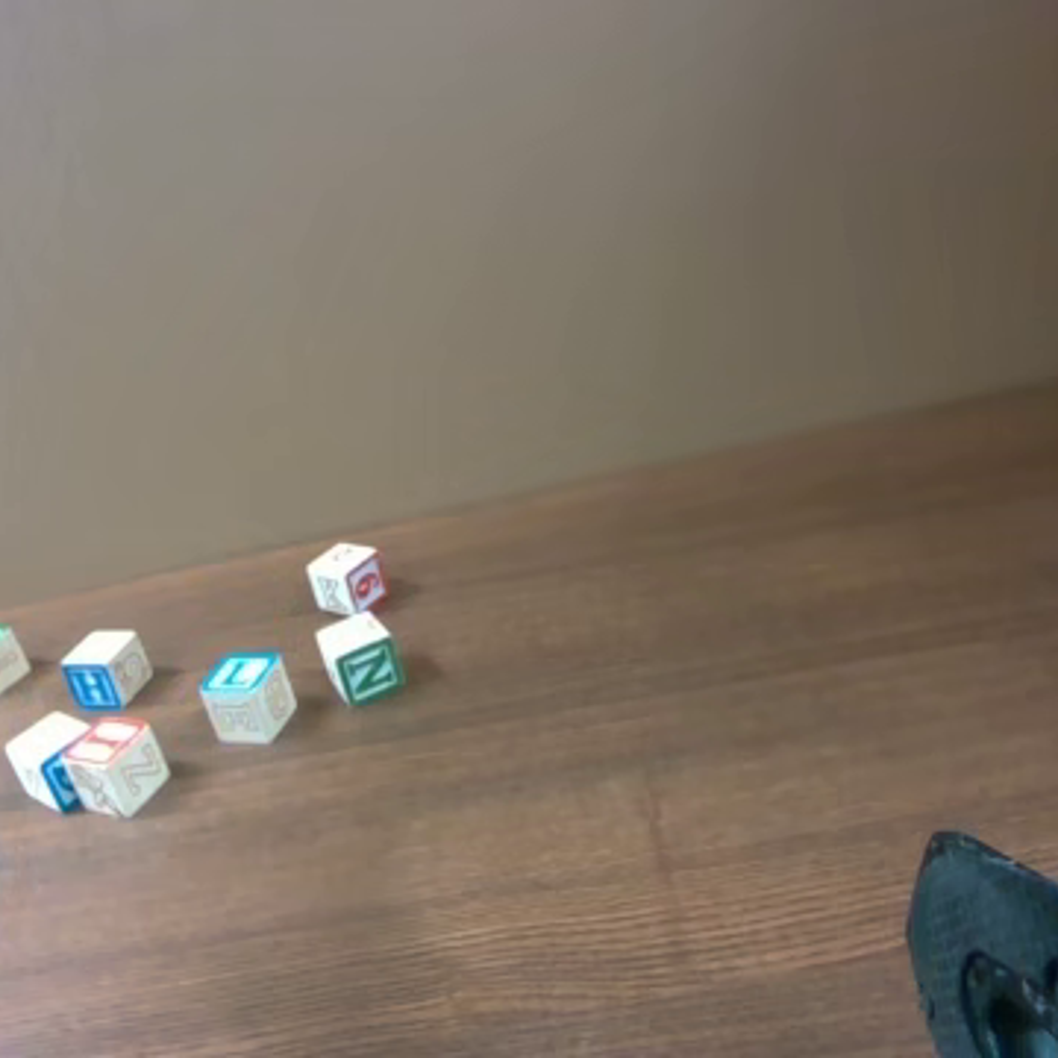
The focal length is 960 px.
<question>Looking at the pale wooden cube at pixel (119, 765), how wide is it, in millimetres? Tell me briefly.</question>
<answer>Width-wise, the pale wooden cube at pixel (119, 765) comes in at 43 mm.</answer>
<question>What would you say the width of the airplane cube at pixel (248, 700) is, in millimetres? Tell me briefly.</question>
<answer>The airplane cube at pixel (248, 700) is approximately 40 mm in width.</answer>
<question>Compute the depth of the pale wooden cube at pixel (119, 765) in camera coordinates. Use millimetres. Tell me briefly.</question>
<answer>The camera sees the pale wooden cube at pixel (119, 765) at a depth of 412 mm.</answer>
